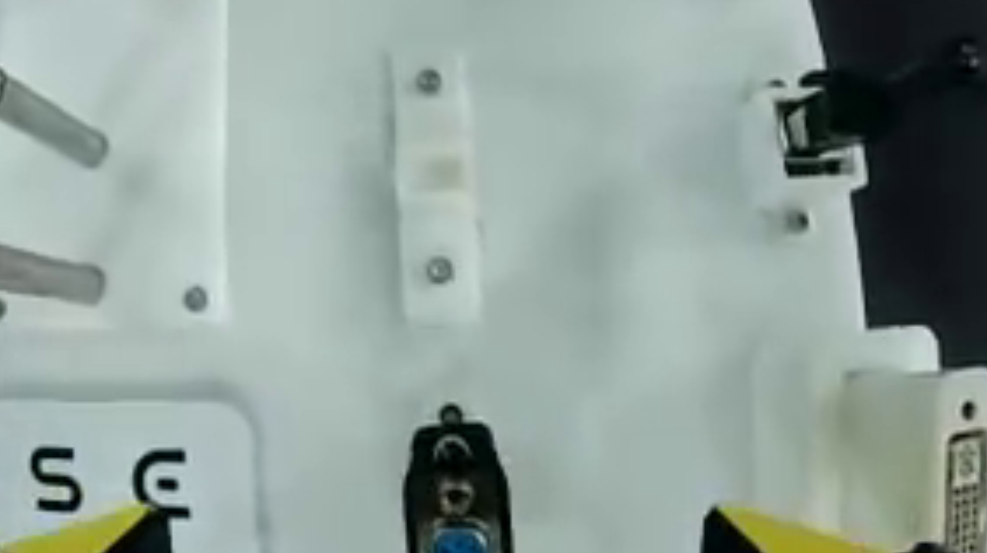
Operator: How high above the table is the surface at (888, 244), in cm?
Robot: 0.0
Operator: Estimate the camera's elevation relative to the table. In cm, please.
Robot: 15.8
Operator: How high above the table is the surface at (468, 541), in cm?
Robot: 5.2
